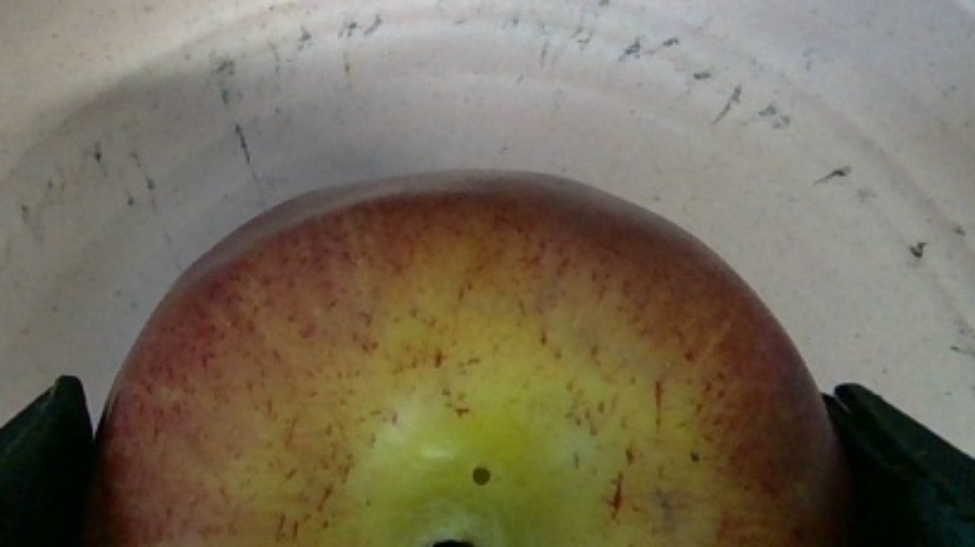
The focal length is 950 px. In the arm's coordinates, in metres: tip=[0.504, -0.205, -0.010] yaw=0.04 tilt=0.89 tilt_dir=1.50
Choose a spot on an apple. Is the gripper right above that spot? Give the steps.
Apple: pixel (472, 488)
Where the gripper would land: (441, 418)
Gap right in the picture ≈ -0.004 m
Gap up in the picture ≈ -0.010 m
Picture right, in the arm's axes = (cos(yaw), sin(yaw)) = (cos(0.04), sin(0.04)) = (0.999, 0.040)
Picture up, in the arm's axes = (-sin(yaw), cos(yaw)) = (-0.040, 0.999)
Move = gap right × picture right + gap up × picture up = -0.004 × (0.999, 0.040) + (-0.010) × (-0.040, 0.999) = (-0.004, -0.010) m
New position = tip + move = (0.504, -0.205) + (-0.004, -0.010) = (0.500, -0.215) m
Distance to move = √((-0.004)² + (-0.010)²) = 0.011 m
Lined up (within 0.02 m)? 0.011 < 0.02, so yes
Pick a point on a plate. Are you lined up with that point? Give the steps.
Plate: pixel (293, 15)
Where the gripper would land: (441, 418)
Gap right in the picture ≈ -0.015 m
Gap up in the picture ≈ 0.068 m
Picture right, in the arm's axes = (cos(yaw), sin(yaw)) = (cos(0.04), sin(0.04)) = (0.999, 0.040)
Picture up, in the arm's axes = (-sin(yaw), cos(yaw)) = (-0.040, 0.999)
Move = gap right × picture right + gap up × picture up = -0.015 × (0.999, 0.040) + 0.068 × (-0.040, 0.999) = (-0.018, 0.067) m
New position = tip + move = (0.504, -0.205) + (-0.018, 0.067) = (0.486, -0.138) m
Distance to move = √((-0.018)² + 0.067²) = 0.069 m
Lined up (within 0.02 m)? 0.069 ≥ 0.02, so no
